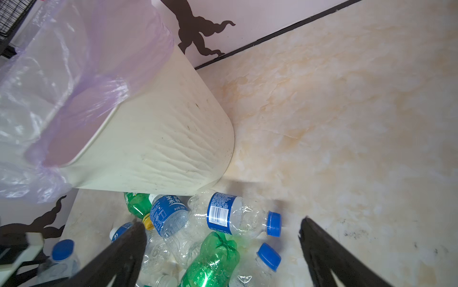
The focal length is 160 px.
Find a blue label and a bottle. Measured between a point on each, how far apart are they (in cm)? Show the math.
Blue label: pixel (220, 205), depth ~ 26.0 cm
Bottle: pixel (234, 215), depth ~ 24.6 cm
Offset across the image ~ 2.4 cm
Depth offset = 26.0 - 24.6 = 1.4 cm
Distance = sqrt(offset across the image**2 + depth offset**2) = sqrt(2.4**2 + 1.4**2) = 2.8 cm
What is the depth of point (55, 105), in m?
0.11
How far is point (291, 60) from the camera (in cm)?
36.2
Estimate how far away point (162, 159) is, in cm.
20.5
